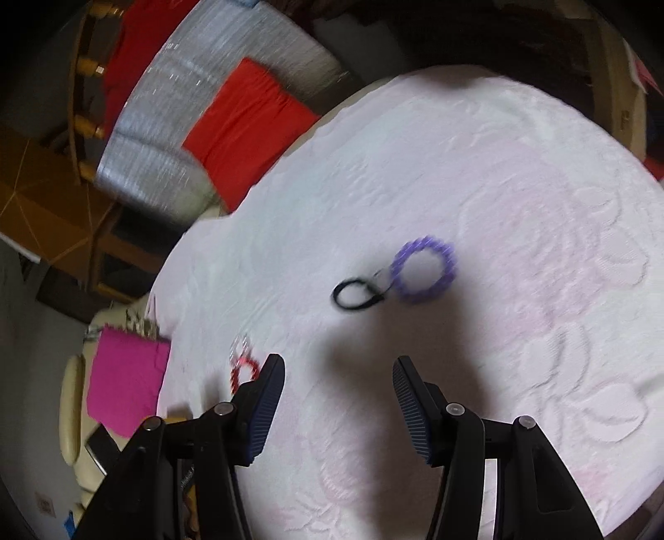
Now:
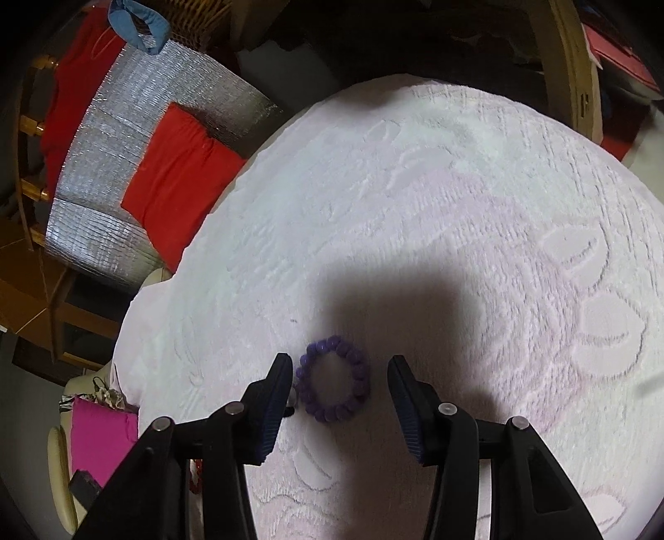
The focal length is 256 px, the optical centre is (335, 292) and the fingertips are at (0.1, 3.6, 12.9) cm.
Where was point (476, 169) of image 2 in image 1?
[535, 143]
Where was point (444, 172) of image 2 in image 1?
[513, 142]
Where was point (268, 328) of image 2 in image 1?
[362, 236]
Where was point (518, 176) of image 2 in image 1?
[564, 153]
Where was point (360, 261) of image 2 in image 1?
[451, 189]
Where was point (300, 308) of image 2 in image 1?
[397, 219]
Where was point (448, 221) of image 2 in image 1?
[516, 171]
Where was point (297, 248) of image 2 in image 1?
[394, 178]
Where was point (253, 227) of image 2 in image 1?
[343, 164]
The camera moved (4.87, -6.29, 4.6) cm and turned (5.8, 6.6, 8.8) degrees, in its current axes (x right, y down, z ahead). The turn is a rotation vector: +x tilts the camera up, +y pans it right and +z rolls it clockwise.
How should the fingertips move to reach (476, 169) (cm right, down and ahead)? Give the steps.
In image 1: (535, 143)
Lens distortion: too large to triangulate
Depth ≈ 13.5 cm
Right of the camera ≈ 9.2 cm
Down from the camera ≈ -8.1 cm
From the fingertips = (right, down, depth) - fingertips = (9.2, -8.1, 13.5) - (0.1, 3.6, 12.9) = (9.1, -11.7, 0.6) cm
Between the fingers? no
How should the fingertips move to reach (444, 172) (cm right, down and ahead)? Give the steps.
In image 1: (513, 142)
Lens distortion: too large to triangulate
Depth ≈ 15.0 cm
Right of the camera ≈ 7.5 cm
Down from the camera ≈ -8.2 cm
From the fingertips = (right, down, depth) - fingertips = (7.5, -8.2, 15.0) - (0.1, 3.6, 12.9) = (7.4, -11.8, 2.1) cm
Between the fingers? no
